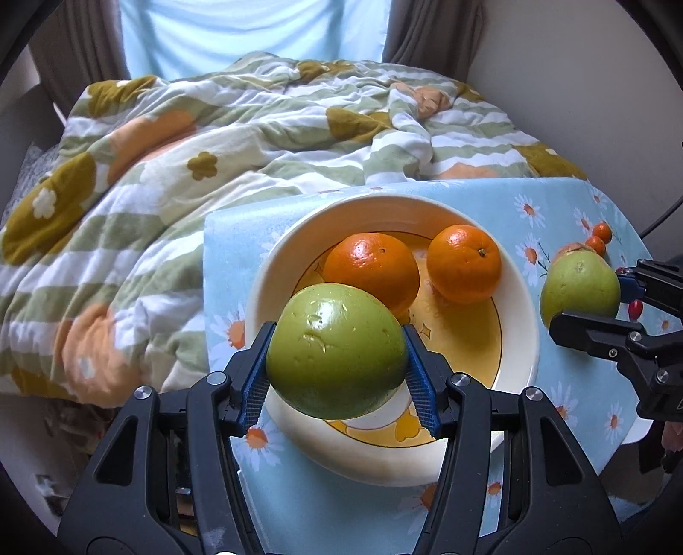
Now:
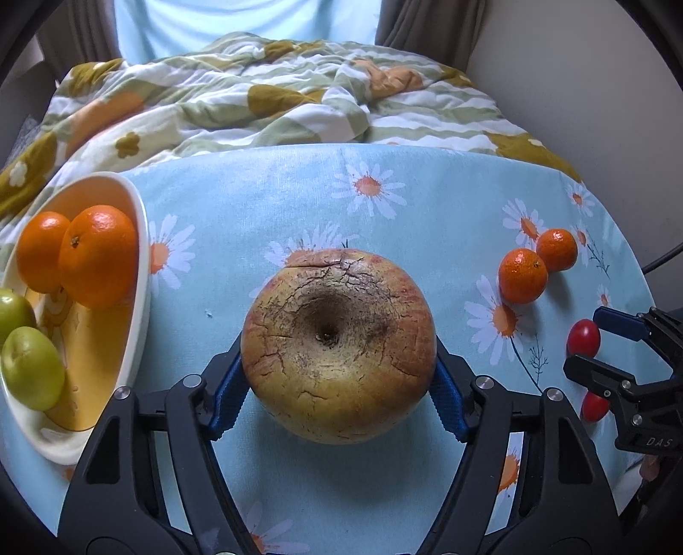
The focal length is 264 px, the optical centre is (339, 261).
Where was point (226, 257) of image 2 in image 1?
hidden
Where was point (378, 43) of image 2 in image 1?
[388, 60]
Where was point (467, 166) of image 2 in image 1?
[551, 190]
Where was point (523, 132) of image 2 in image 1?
[536, 141]
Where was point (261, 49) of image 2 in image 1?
[295, 70]
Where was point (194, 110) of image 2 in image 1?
[273, 131]
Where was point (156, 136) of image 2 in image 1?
[235, 157]
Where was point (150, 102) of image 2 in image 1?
[202, 122]
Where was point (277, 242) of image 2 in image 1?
[517, 245]
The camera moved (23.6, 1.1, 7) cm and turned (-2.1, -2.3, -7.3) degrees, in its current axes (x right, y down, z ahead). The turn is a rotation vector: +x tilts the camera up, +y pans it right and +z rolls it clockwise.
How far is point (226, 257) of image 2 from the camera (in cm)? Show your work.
In image 1: hidden, so can't triangulate
Depth by eye ≈ 14.6 cm
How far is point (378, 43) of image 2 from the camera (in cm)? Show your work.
In image 1: (388, 60)
Lens distortion: too large to triangulate
Depth by eye ≈ 96.5 cm
